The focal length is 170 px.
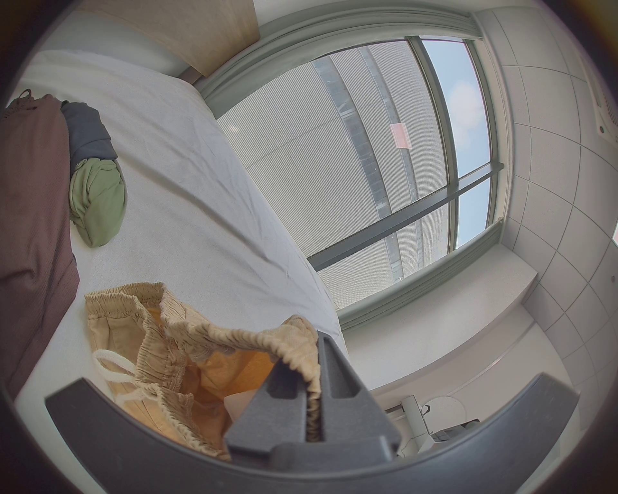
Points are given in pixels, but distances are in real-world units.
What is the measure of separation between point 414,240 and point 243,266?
5.431 ft

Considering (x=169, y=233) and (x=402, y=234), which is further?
(x=402, y=234)

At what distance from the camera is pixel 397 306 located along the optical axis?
70.19 inches

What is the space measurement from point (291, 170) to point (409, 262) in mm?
1528

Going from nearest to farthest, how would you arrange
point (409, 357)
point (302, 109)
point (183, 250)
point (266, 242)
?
point (183, 250), point (266, 242), point (302, 109), point (409, 357)

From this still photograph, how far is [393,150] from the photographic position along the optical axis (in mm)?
1122

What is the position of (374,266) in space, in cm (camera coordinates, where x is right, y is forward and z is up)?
(65.3, 159.7, -19.4)

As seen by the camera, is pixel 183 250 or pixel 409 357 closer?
pixel 183 250

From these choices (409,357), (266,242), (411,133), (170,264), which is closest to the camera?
(170,264)

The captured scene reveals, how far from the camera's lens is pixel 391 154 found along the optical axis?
114.0 cm

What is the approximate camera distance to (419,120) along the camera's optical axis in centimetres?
99.4

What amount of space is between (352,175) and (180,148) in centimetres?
112.9

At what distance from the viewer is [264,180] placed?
1.12 m

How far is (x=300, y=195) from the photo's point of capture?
123.0 centimetres

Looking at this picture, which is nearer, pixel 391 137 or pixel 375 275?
pixel 391 137

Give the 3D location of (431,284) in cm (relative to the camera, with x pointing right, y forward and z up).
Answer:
(147.8, 170.8, -45.6)

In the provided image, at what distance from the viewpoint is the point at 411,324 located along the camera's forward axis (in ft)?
5.40

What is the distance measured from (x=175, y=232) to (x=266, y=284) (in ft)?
1.09

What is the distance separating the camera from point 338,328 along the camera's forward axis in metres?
1.19

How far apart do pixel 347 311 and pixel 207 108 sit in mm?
2077

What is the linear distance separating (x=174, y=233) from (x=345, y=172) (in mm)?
1191

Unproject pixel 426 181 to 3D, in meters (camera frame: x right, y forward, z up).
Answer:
(1.110, 1.299, 0.617)

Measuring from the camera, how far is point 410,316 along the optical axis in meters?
1.71
